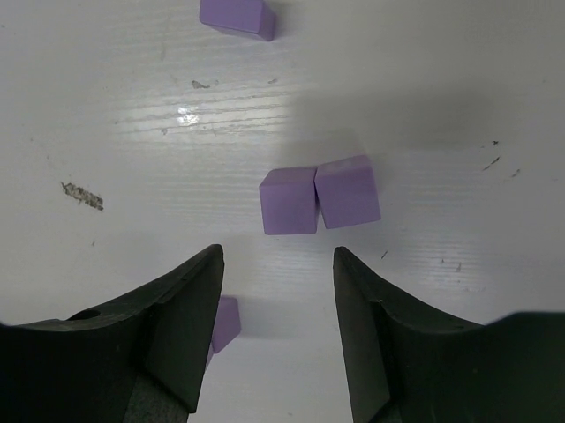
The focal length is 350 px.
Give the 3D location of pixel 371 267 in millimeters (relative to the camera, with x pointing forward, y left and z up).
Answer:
(224, -52, -38)

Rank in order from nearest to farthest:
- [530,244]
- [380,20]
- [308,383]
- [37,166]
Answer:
1. [380,20]
2. [530,244]
3. [37,166]
4. [308,383]

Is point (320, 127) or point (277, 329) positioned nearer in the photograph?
point (320, 127)

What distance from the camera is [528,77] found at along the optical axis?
0.176m

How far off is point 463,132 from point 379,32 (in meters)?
0.071

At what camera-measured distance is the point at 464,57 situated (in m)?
0.176

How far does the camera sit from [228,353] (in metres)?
0.266

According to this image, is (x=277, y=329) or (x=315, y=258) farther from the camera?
(x=277, y=329)

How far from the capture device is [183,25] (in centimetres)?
18.9

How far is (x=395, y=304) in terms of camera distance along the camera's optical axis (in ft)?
0.275

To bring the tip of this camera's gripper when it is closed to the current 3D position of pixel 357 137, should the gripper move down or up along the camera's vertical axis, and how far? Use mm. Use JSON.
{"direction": "up", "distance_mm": 60}

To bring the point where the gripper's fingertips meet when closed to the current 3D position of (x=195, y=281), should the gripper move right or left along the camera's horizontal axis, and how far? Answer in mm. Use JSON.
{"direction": "left", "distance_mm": 24}

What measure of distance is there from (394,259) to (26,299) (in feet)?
0.937

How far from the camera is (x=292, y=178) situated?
0.189 meters

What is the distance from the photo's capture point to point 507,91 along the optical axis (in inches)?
7.05

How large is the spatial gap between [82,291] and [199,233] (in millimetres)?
114

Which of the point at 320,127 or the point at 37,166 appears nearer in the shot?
the point at 320,127

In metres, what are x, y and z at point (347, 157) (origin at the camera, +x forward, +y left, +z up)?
(0.202, -0.033, 0.030)

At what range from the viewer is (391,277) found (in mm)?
225

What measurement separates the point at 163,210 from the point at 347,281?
6.28 inches

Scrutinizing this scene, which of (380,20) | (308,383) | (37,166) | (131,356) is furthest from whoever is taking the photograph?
(308,383)

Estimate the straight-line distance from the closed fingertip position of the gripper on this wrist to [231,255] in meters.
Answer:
0.093

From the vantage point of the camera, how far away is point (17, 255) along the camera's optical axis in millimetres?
260

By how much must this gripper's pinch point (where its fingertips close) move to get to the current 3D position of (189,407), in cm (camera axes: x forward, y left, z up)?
(-4.6, 2.4, -4.0)

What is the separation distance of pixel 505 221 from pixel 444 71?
0.095 metres

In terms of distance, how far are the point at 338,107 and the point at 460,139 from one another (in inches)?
2.74

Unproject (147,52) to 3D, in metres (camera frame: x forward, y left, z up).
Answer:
(0.197, 0.082, 0.090)
